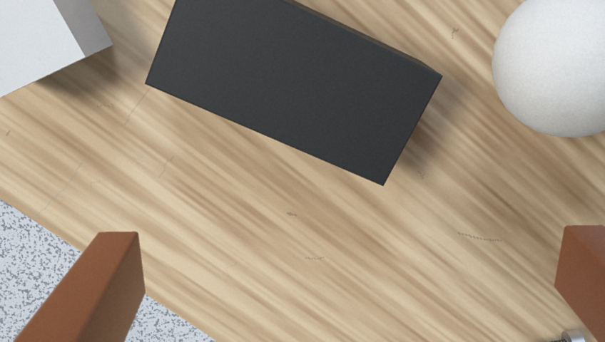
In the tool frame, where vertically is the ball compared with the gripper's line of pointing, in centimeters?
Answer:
up 1.5 centimeters
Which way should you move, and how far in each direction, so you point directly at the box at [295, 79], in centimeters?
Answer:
left 0.9 centimeters; up 0.8 centimeters
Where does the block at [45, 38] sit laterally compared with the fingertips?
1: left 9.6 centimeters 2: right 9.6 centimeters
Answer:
1
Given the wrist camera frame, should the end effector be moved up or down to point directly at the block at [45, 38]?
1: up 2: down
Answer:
1
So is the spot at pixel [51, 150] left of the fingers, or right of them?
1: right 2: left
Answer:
2
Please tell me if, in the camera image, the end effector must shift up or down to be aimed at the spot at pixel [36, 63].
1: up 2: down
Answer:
1
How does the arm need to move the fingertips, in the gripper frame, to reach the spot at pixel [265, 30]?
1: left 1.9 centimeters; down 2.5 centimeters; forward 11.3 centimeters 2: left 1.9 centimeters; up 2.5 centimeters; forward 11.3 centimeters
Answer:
2
